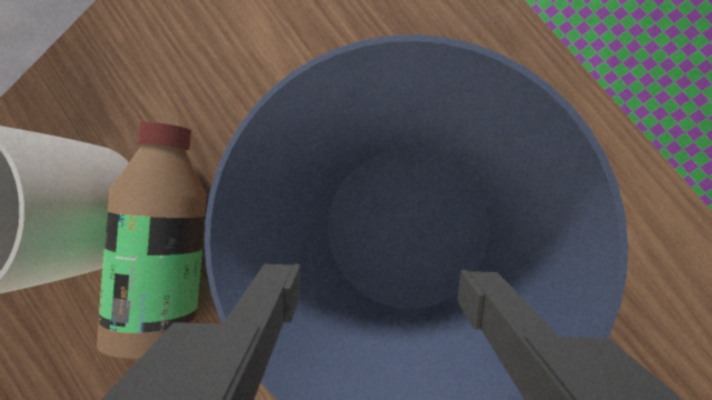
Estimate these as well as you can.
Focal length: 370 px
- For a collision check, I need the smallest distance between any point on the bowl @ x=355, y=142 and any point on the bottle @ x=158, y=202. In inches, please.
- about 2.4 inches
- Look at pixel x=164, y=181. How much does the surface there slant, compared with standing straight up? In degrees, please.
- about 41°
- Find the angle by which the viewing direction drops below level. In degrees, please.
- about 79°
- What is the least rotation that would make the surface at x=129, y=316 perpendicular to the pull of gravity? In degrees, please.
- about 16°
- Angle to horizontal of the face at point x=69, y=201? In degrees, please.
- about 89°
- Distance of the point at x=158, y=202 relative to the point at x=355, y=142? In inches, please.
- about 4.7 inches
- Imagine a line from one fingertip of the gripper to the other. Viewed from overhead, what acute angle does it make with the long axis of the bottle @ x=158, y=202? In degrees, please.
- about 87°
